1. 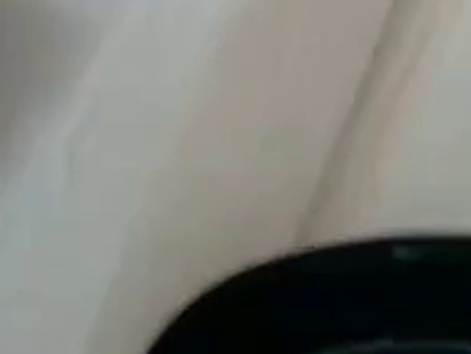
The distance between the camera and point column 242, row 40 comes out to 0.17 m.
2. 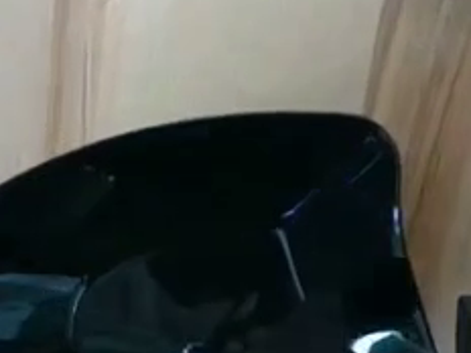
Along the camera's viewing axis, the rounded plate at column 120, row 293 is 0.11 m out.
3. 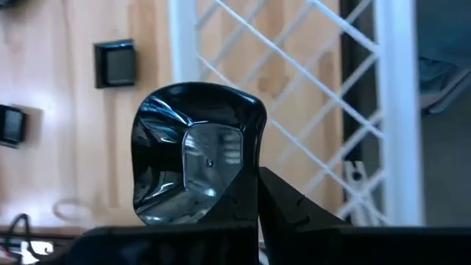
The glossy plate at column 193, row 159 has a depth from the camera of 0.13 m.
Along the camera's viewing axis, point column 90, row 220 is 0.35 m out.
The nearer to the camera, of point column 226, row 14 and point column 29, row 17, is point column 226, row 14.
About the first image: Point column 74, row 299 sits 0.17 m from the camera.
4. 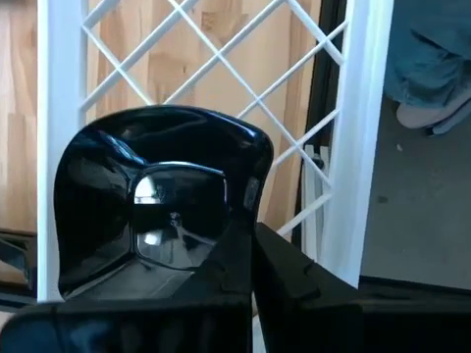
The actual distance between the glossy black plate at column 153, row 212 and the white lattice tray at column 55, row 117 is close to 0.06 m.
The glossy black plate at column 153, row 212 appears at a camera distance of 0.12 m.
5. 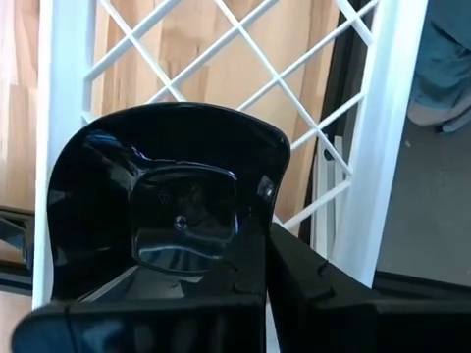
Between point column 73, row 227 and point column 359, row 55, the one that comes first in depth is point column 73, row 227.
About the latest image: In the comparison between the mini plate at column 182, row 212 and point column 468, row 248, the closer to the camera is the mini plate at column 182, row 212.
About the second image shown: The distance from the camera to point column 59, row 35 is 0.12 m.
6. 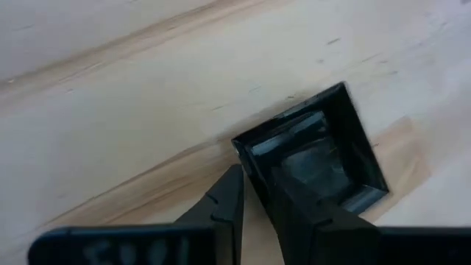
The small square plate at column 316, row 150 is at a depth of 0.12 m.
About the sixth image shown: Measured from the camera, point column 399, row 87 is 0.14 m away.
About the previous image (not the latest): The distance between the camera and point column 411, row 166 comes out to 1.03 m.
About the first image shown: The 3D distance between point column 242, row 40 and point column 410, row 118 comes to 0.04 m.
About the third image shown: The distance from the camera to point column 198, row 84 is 0.12 m.
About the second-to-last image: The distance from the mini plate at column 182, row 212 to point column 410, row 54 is 0.10 m.
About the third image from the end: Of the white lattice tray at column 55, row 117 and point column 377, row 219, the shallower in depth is the white lattice tray at column 55, row 117.
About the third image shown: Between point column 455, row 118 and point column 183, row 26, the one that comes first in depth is point column 183, row 26.
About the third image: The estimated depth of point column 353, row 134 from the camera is 0.27 m.
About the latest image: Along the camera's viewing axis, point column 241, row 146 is 0.11 m out.
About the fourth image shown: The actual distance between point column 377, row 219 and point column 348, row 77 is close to 1.07 m.
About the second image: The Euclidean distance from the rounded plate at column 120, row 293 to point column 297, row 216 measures 0.03 m.
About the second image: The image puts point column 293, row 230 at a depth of 0.10 m.
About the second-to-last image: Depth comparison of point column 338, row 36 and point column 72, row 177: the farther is point column 338, row 36.
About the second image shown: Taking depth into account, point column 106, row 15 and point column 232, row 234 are 0.04 m apart.
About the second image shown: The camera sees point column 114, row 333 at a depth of 0.11 m.
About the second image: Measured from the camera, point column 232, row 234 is 0.10 m away.
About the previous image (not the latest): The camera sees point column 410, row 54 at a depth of 0.11 m.
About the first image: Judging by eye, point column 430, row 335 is 0.13 m from the camera.
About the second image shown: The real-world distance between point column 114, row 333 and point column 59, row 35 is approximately 0.05 m.
